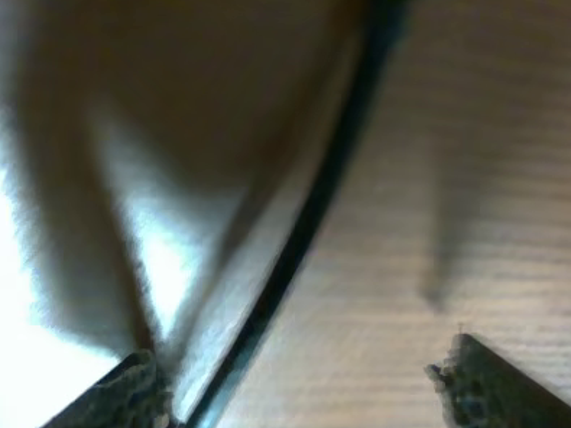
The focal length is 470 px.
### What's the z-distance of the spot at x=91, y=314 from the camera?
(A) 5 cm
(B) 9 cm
B

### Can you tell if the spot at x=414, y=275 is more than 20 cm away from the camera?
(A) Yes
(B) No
B

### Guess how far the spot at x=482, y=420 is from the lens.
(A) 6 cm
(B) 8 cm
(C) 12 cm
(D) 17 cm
B

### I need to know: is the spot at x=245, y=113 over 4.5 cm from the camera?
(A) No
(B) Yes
B

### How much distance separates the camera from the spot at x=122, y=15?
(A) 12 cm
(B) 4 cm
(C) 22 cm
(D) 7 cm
D

